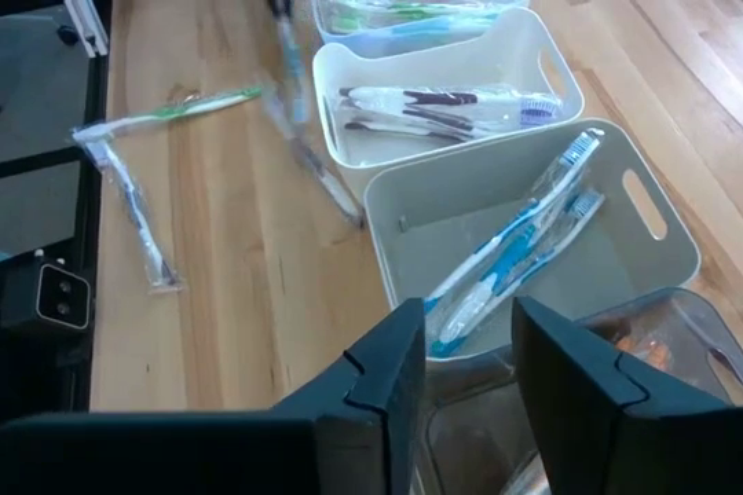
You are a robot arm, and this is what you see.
The blue-accented toothbrush at pixel column 564, row 172, relative to the gripper: left side or right side?
1) left
2) right
2
What advance is still needed to bring the fingertips level with the blue-accented toothbrush at pixel column 564, row 172?
1) 13 inches
2) 9 inches
2
